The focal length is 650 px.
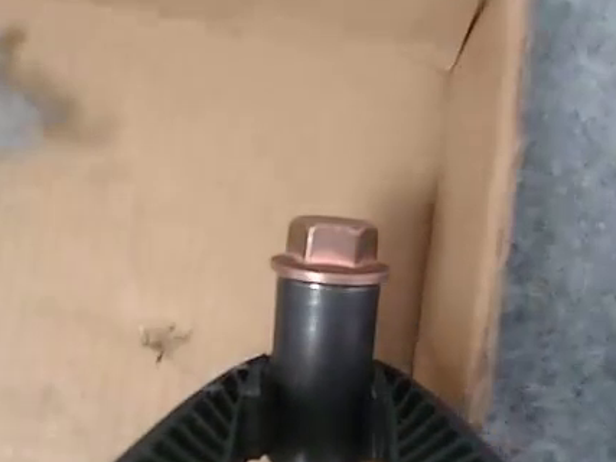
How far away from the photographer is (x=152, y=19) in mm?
169

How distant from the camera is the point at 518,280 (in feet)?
0.491

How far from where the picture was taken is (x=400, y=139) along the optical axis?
0.161 metres

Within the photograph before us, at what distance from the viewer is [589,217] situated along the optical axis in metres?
0.152

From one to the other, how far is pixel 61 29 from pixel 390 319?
0.107 metres

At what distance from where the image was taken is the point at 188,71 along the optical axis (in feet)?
0.549

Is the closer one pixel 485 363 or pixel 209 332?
pixel 485 363

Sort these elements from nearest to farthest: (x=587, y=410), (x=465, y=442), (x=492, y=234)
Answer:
(x=465, y=442) → (x=492, y=234) → (x=587, y=410)

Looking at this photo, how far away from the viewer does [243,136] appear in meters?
0.164

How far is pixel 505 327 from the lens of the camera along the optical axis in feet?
0.484

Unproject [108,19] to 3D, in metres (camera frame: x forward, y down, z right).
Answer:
(0.169, -0.052, -0.049)

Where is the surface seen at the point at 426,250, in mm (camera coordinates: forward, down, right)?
(156, 5, 29)

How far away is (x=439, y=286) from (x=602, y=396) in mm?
45

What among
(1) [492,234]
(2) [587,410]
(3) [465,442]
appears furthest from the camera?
(2) [587,410]

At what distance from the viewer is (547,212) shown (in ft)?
0.501

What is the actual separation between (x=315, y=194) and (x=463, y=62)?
0.153 feet

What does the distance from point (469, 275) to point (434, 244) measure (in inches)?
1.03

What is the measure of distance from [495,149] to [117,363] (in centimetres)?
9.8

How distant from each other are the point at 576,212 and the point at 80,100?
0.123m

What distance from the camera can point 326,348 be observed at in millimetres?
111

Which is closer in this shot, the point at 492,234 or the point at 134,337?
the point at 492,234

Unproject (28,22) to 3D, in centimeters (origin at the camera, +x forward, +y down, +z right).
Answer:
(16.9, -5.1, -6.8)
